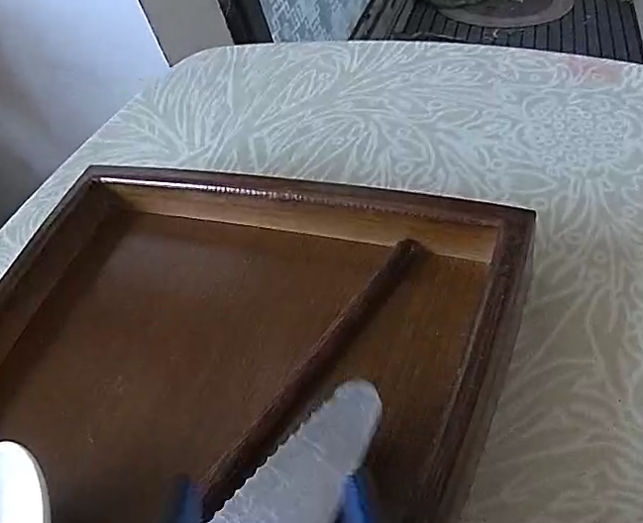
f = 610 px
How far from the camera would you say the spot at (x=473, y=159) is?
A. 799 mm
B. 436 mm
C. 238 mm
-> C
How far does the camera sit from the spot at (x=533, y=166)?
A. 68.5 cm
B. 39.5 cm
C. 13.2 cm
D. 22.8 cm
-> D
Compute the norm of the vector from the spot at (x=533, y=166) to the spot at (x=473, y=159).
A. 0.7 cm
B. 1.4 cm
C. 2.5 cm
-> C
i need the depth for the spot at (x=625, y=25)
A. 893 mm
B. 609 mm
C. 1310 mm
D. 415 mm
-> C
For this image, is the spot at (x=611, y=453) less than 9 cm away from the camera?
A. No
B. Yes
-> A
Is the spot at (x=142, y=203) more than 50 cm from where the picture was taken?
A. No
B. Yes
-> A
